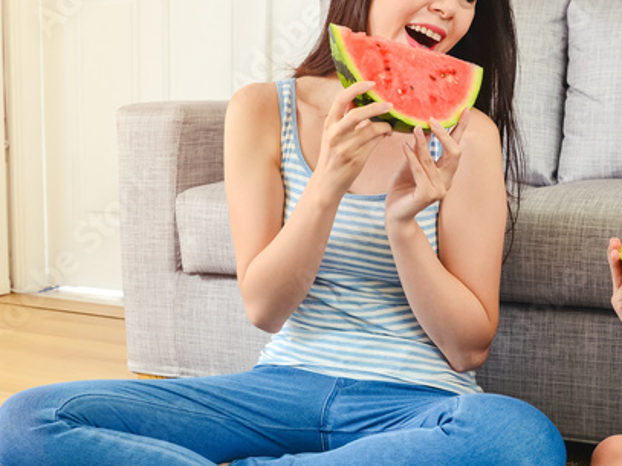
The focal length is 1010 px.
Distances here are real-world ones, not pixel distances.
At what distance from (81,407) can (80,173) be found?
248 cm

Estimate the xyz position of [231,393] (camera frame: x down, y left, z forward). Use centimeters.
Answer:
(24, 12, 151)

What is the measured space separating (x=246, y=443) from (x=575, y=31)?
1.62m

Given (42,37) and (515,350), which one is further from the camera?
(42,37)

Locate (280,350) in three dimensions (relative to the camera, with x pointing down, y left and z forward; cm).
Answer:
(19, 5, 161)

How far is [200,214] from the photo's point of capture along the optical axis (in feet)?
7.55

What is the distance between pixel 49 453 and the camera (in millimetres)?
1401

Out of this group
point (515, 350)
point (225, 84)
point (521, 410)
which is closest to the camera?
point (521, 410)

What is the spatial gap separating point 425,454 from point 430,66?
53 cm

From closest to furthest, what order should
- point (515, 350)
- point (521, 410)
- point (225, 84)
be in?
point (521, 410) → point (515, 350) → point (225, 84)

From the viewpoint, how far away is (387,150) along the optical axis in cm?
166

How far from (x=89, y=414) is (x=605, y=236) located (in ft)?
3.35

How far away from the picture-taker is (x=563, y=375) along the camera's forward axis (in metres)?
2.00

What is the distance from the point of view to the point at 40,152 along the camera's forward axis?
152 inches

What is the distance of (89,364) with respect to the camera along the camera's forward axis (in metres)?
2.71

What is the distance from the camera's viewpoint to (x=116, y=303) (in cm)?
366

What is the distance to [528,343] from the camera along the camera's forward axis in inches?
79.8

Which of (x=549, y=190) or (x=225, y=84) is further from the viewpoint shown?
(x=225, y=84)

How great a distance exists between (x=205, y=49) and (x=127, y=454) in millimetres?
2396

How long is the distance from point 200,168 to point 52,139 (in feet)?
5.17

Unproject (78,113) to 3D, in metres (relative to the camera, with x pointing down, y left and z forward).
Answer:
(-0.46, 0.89, 3.79)

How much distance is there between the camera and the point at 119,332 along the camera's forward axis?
3.17 m

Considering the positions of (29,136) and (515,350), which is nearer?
(515,350)
